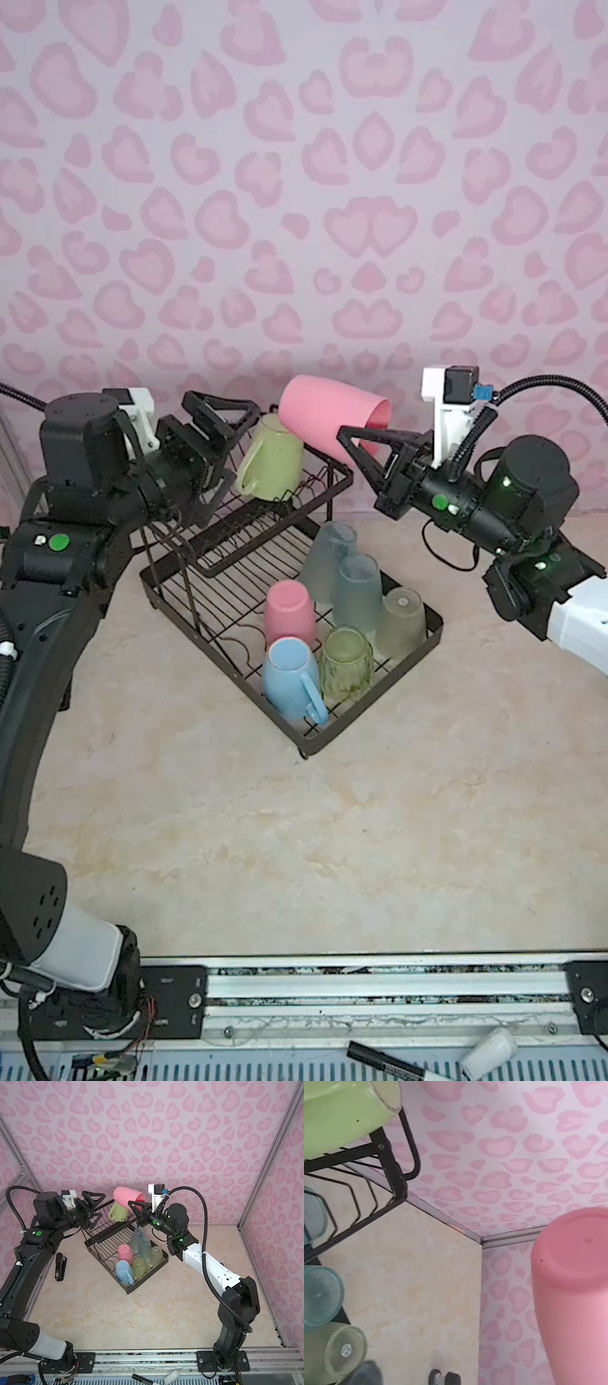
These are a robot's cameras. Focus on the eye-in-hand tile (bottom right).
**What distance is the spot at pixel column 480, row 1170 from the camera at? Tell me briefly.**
Depth: 66 cm.

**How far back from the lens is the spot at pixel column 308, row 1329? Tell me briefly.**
Around 37 cm.

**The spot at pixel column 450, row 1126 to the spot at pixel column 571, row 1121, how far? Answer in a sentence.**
My estimate is 21 cm.

